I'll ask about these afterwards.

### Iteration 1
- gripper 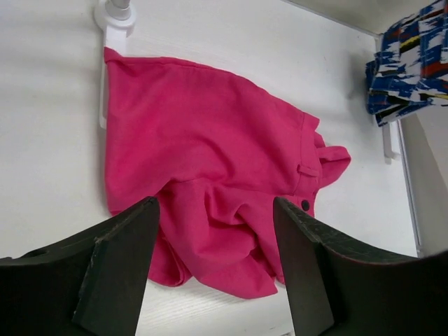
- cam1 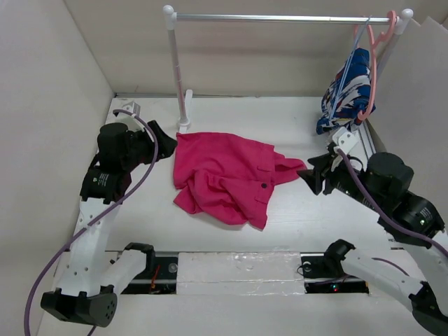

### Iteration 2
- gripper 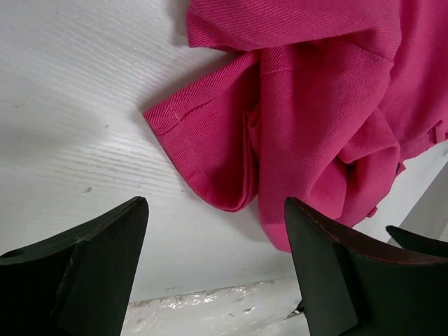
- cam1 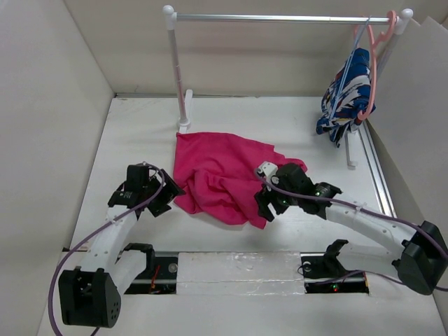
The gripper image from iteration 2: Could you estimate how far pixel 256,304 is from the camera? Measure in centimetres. 41.4 cm
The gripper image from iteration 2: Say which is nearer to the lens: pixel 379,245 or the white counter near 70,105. pixel 379,245
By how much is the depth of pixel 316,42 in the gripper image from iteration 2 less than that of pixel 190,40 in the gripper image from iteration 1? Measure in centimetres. 32.1 cm
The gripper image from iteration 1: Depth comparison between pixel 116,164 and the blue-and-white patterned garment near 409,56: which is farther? the blue-and-white patterned garment near 409,56
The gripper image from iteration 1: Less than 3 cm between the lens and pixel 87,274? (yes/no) no
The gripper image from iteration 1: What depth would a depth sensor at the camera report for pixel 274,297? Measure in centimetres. 48.7 cm
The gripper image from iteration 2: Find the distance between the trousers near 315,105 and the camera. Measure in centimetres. 17.5 cm
